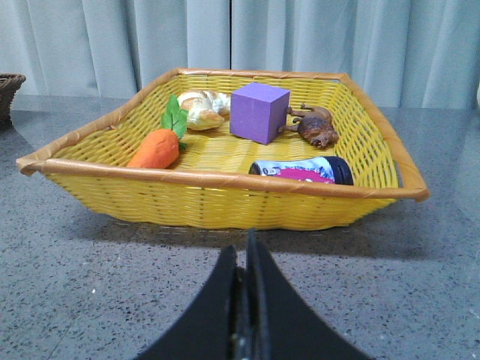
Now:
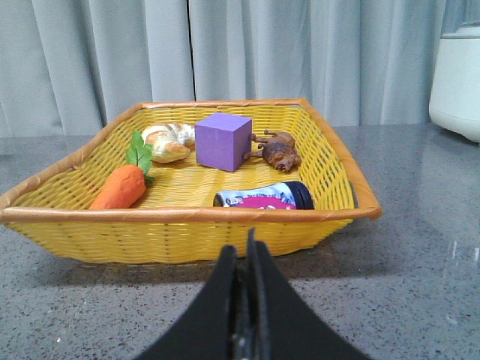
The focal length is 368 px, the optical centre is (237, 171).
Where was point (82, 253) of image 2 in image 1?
[117, 211]
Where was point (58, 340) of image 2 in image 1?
[93, 291]
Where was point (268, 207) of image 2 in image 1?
[306, 180]
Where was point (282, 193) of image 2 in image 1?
[321, 168]
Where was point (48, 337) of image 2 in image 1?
[83, 288]
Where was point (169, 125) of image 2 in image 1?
[205, 93]
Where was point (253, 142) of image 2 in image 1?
[288, 116]
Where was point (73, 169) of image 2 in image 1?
[110, 128]
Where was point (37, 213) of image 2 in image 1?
[78, 166]
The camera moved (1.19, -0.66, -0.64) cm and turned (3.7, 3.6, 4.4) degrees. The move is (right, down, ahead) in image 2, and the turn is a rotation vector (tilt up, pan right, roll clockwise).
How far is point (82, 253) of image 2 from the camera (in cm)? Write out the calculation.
Same point in image 1: (117, 211)
Lens distortion: small
Corrected for the turn = (117, 211) rotated by (-3.7, -3.6, -4.4) degrees = (94, 247)
Shift in x = 94 - 82 = 12 px
Pixels from centre = 94 - 237 = -143 px
Depth = (focal length · move right - pixels from centre · move ahead) / shift = (368 · 1.19 - (-143) · (-0.64)) / 12 = (437.92 - 91.52) / 12 = 346.4 / 12 = 28.9 cm
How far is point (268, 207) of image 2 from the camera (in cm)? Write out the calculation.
Same point in image 1: (306, 180)
Lens distortion: small
Corrected for the turn = (306, 180) rotated by (-3.7, -3.6, -4.4) degrees = (284, 199)
Shift in x = 284 - 268 = 16 px
Pixels from centre = 284 - 237 = 47 px
Depth = (focal length · move right - pixels from centre · move ahead) / shift = (368 · 1.19 - 47 · (-0.64)) / 16 = (437.92 - (-30.08)) / 16 = 468 / 16 = 29.2 cm
